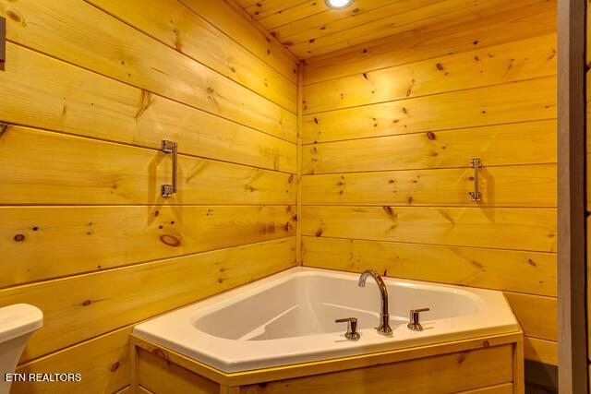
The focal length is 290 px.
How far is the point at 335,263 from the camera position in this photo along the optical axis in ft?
7.06

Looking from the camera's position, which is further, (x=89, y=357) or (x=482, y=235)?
(x=482, y=235)

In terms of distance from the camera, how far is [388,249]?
6.47 ft

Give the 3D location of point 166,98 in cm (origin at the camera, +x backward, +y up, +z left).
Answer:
(-130, 44, 57)

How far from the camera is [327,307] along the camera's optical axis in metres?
1.97

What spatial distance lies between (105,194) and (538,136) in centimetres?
209

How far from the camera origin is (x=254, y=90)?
6.13ft

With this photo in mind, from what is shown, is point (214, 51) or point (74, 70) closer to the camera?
point (74, 70)

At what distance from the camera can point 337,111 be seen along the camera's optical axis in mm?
2176

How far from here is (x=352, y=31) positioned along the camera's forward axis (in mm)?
1926

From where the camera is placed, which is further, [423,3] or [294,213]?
[294,213]

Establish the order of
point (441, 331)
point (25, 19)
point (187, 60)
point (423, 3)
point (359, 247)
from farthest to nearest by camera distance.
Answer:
1. point (359, 247)
2. point (423, 3)
3. point (187, 60)
4. point (441, 331)
5. point (25, 19)

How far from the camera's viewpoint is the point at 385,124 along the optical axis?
78.0 inches

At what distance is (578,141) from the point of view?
16.7 inches

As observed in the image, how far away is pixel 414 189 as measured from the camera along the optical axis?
1.89 m

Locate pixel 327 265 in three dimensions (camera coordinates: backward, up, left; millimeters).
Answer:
(-2188, -510, -238)

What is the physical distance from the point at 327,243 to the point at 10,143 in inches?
70.2

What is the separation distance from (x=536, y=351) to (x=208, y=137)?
208 cm

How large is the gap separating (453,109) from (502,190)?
556 mm

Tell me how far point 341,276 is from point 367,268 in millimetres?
193

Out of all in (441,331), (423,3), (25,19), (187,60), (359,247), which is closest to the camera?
(25,19)

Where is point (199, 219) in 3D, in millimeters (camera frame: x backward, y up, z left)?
(-1469, -111, 479)

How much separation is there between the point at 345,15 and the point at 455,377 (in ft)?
6.26
